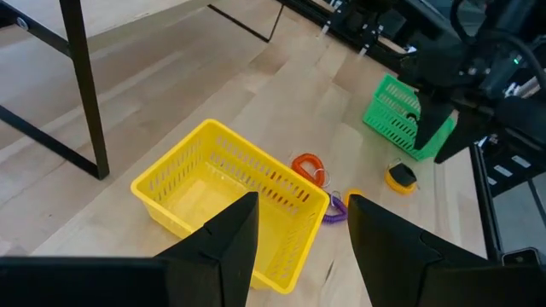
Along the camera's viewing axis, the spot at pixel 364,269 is 89 millimeters out.
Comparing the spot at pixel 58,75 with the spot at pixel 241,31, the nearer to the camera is the spot at pixel 58,75.
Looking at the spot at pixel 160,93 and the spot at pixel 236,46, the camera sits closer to the spot at pixel 160,93.
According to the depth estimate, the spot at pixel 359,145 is 487 millimeters from the camera.
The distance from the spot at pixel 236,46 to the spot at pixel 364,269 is 510 millimeters.
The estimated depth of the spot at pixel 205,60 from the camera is 459 millimeters.
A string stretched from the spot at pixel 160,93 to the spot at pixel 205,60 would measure 116 millimeters.
